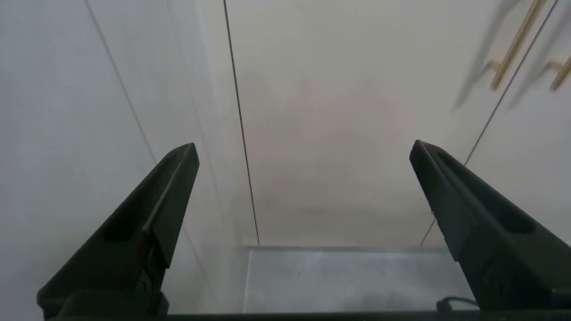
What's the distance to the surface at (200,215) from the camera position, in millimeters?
338
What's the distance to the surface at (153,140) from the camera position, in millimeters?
212
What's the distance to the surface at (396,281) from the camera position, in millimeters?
710
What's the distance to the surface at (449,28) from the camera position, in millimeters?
347
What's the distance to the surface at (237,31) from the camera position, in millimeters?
344
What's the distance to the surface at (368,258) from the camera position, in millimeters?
749
